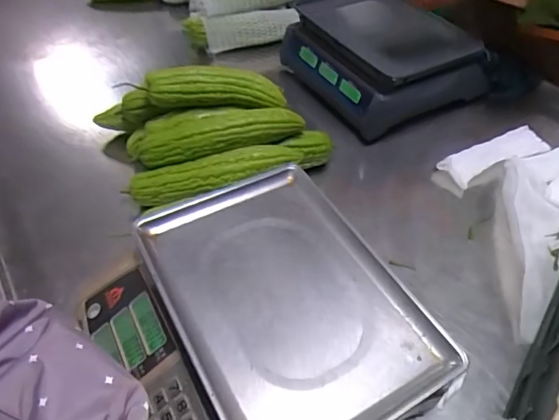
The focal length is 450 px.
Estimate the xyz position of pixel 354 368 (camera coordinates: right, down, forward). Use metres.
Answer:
(0.076, 0.159, 0.448)

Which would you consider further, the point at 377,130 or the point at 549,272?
the point at 377,130

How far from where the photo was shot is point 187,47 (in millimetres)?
1071

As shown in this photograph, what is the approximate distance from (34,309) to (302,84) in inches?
28.99

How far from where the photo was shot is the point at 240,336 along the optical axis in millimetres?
466

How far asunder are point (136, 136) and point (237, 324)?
414 millimetres

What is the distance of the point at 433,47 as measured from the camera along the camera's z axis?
2.806ft

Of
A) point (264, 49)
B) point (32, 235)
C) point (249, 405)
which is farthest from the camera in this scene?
point (264, 49)

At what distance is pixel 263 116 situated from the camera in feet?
2.279

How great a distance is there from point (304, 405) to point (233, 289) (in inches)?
5.69

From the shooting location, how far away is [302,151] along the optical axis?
2.427 feet

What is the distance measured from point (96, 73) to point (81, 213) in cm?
46.9

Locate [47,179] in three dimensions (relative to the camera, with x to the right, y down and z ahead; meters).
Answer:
(-0.389, -0.051, 0.747)

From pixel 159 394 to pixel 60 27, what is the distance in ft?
3.120

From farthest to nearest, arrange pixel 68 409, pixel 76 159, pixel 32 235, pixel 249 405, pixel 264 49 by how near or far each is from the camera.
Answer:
pixel 264 49, pixel 76 159, pixel 32 235, pixel 249 405, pixel 68 409

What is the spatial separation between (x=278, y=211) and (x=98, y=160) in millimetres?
382

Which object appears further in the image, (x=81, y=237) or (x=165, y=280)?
(x=81, y=237)

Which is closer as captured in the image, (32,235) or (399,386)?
(399,386)

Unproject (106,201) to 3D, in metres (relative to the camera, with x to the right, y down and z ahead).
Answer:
(-0.278, -0.013, 0.717)

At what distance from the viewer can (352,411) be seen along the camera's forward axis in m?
0.421

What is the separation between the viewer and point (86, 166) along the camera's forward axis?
0.768m

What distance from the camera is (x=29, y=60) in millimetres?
966

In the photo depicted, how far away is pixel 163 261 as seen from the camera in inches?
20.47
